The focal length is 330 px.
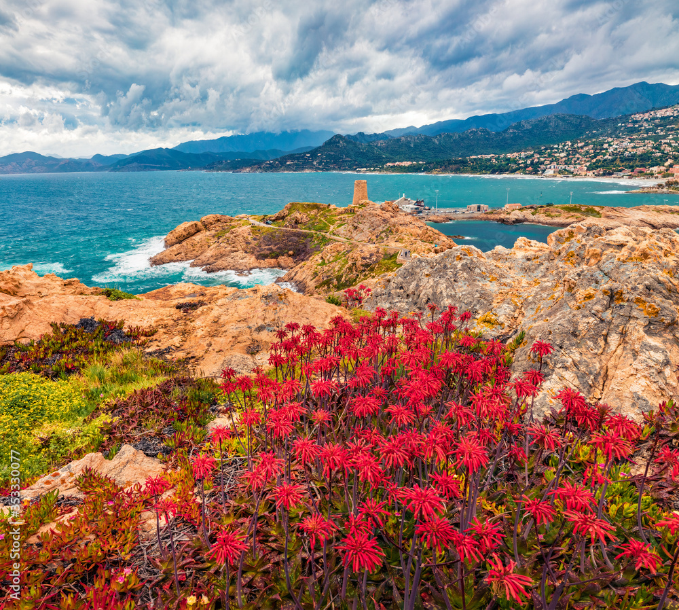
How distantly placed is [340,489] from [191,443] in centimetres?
360

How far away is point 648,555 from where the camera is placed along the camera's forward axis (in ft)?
9.48

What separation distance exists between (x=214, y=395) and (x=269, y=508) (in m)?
5.04

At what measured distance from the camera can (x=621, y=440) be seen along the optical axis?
331 centimetres

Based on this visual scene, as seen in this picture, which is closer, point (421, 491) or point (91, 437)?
point (421, 491)

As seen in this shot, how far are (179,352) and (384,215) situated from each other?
61.5 metres

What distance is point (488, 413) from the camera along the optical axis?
3.88 m

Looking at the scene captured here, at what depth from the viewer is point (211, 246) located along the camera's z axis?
72875 millimetres

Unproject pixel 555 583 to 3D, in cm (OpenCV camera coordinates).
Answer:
(221, 285, 342)

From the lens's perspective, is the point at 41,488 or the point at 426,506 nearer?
the point at 426,506

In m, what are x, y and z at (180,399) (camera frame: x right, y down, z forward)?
(-4.24, 2.52, 8.89)

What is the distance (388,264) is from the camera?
42.2m

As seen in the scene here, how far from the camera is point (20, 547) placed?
14.2 feet

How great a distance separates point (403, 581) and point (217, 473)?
3533 mm

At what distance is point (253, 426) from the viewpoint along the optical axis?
6664mm

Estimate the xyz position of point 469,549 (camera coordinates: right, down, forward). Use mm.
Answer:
(1052, 1974, 2699)

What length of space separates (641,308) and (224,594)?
30.4ft

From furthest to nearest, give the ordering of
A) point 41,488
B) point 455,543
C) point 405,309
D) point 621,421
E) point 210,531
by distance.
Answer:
1. point 405,309
2. point 41,488
3. point 210,531
4. point 621,421
5. point 455,543

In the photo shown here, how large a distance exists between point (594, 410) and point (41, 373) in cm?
1390

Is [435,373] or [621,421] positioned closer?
[621,421]

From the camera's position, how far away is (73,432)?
7.67 meters

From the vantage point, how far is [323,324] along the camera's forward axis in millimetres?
14117

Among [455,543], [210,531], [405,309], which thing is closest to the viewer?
[455,543]
